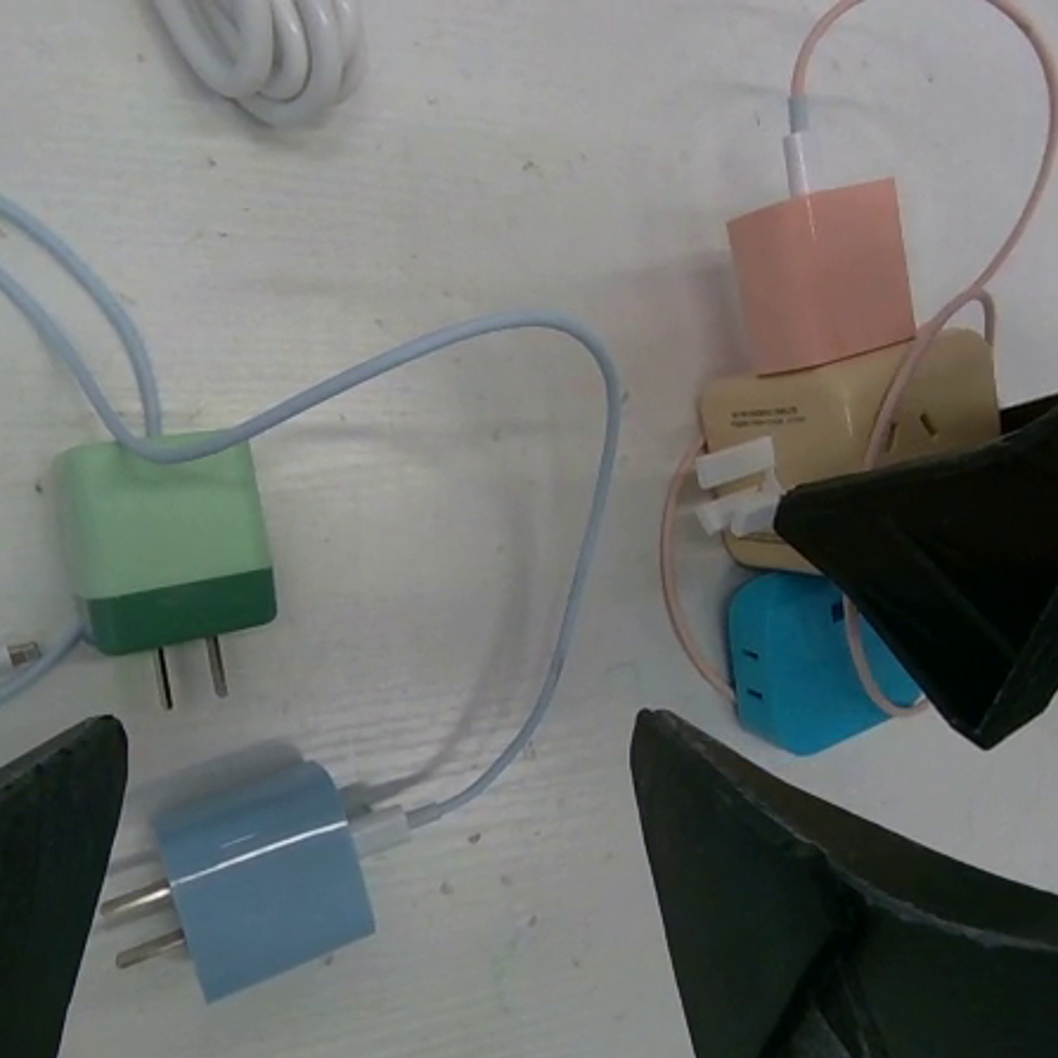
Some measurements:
estimated width of the loose pale blue charger located at <263, 881>	4.2 centimetres
the cube vs the green charger located at <164, 545> closest	the green charger
d(the cube located at <822, 278>, the green charger located at <164, 545>)	17.5 centimetres
